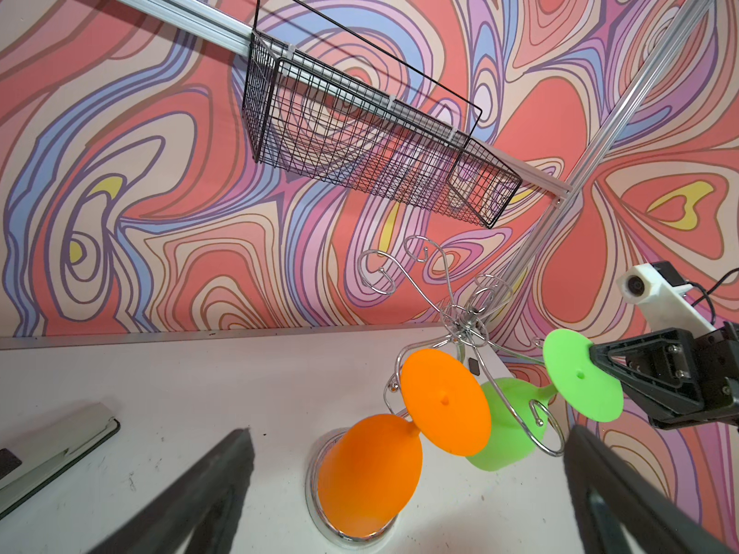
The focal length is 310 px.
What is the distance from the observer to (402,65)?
0.486 meters

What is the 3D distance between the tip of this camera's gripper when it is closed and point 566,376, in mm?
210

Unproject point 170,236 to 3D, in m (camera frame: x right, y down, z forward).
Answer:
(-0.302, -0.059, 0.510)

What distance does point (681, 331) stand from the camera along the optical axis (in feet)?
0.804

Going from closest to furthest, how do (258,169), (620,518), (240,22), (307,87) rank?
(620,518) → (240,22) → (307,87) → (258,169)

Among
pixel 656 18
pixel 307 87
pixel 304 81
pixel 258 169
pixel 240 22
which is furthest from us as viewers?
pixel 656 18

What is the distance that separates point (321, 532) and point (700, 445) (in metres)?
0.708

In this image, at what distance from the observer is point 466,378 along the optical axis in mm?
243

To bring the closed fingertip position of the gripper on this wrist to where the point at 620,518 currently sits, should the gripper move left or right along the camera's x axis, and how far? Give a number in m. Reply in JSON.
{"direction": "right", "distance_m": 0.049}

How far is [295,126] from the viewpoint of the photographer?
0.480m

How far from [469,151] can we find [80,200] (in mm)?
590

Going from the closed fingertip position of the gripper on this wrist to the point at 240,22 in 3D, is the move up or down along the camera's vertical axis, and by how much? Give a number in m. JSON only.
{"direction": "up", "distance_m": 0.316}

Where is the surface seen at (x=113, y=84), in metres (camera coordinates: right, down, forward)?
(-0.293, -0.208, 0.388)

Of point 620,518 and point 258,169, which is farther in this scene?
point 258,169

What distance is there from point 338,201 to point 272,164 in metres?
0.130

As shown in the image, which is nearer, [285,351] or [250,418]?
[250,418]

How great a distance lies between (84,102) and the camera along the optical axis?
389 mm

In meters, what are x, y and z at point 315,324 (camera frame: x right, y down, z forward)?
(-0.120, 0.101, 0.734)

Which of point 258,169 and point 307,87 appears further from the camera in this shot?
point 258,169

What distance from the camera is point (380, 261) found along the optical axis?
0.706m

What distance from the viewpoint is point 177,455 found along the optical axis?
1.448 ft

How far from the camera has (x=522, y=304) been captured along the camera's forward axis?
0.887 m

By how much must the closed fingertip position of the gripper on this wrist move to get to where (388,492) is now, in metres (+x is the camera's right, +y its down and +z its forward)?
(0.007, 0.113, 0.157)

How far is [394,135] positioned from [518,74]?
0.275m

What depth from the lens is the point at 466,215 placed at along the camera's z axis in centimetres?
69.7

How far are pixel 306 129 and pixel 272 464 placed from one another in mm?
469

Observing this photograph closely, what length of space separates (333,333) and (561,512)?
556 mm
